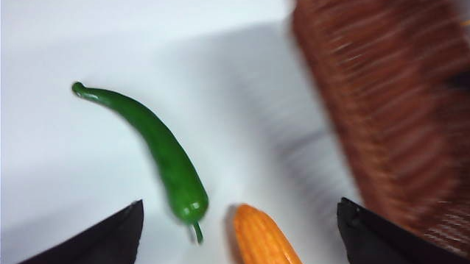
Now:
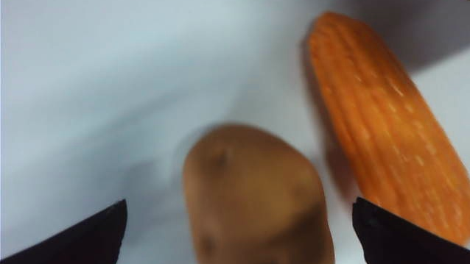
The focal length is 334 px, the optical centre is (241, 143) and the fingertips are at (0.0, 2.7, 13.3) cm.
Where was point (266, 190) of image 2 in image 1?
out of view
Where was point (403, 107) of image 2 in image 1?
out of view
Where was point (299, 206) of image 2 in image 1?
out of view
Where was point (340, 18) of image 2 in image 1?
[254, 210]
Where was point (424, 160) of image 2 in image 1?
out of view
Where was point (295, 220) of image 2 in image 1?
out of view
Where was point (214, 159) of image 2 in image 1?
out of view
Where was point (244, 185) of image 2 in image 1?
out of view
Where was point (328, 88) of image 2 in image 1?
[248, 255]
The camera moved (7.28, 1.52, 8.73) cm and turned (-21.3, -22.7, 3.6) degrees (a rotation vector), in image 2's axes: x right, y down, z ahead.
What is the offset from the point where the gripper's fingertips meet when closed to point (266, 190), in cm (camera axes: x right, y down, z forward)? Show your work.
Match in image 1: out of view, so can't triangulate
Estimated depth ≈ 14.0 cm
Right of the camera = (x - centre x) * depth / focal length = (266 - 241) * 14.0 / 334 = 1.0 cm
Down from the camera = (y - centre y) * depth / focal length = (190 - 143) * 14.0 / 334 = 2.0 cm
Offset = (right, down, depth) - fingertips = (1.0, 2.0, 14.0) - (0.0, 2.7, 13.3) = (1.0, -0.7, 0.7) cm
Between the fingers? maybe
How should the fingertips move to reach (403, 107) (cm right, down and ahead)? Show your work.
Match in image 1: out of view, so can't triangulate
Estimated depth ≈ 16.4 cm
Right of the camera = (x - centre x) * depth / focal length = (403 - 241) * 16.4 / 334 = 8.0 cm
Down from the camera = (y - centre y) * depth / focal length = (107 - 143) * 16.4 / 334 = -1.8 cm
Offset = (right, down, depth) - fingertips = (8.0, -1.8, 16.4) - (0.0, 2.7, 13.3) = (8.0, -4.5, 3.1) cm
Between the fingers? no
